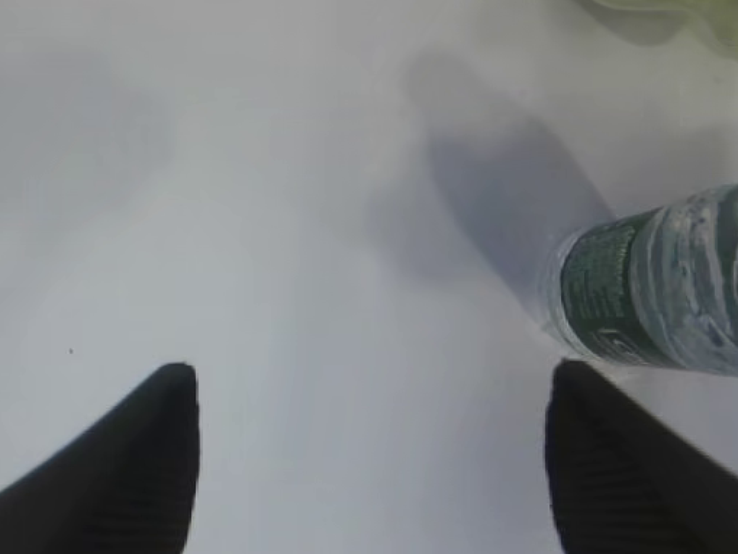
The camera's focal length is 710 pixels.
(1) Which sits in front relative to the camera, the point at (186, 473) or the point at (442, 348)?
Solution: The point at (186, 473)
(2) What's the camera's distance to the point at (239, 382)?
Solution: Approx. 28.5 centimetres
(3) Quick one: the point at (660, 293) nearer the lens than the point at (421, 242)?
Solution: Yes
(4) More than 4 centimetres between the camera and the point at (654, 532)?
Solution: Yes
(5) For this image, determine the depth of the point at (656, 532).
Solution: Approx. 8.4 centimetres
